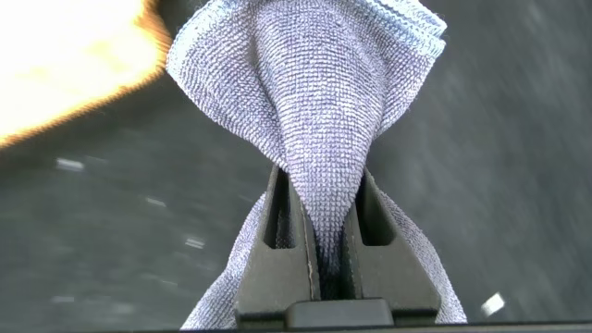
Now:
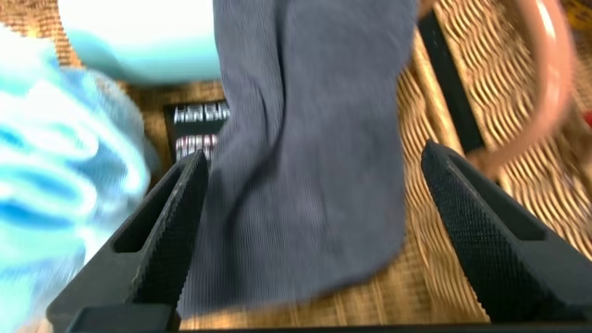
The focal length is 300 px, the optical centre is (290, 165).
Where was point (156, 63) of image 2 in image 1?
out of view
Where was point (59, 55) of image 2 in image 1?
out of view
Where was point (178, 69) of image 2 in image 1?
out of view
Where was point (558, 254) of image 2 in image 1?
on the gripper
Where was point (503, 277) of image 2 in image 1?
on the gripper
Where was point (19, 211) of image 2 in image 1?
out of view
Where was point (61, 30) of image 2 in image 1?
out of view
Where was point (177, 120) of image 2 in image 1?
out of view
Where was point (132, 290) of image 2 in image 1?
on the gripper
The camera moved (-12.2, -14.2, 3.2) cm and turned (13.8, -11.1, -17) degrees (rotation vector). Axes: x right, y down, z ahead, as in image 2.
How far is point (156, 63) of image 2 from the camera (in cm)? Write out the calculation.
Match in image 1: out of view, so can't triangulate
Estimated depth ≈ 17.2 cm
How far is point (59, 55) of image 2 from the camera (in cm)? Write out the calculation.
Match in image 1: out of view, so can't triangulate
Estimated depth ≈ 22.0 cm
